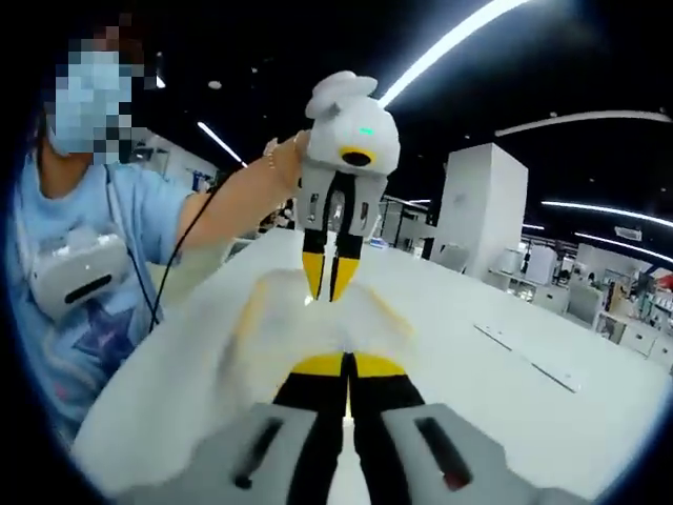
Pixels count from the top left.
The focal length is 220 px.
- far object the spot at pixel 391,377 vs the spot at pixel 358,209: The spot at pixel 358,209.
- the spot at pixel 276,433 distance to camera: 4.4 centimeters.
- lens-to-spot at pixel 410,113 distance: 279.6 centimeters.
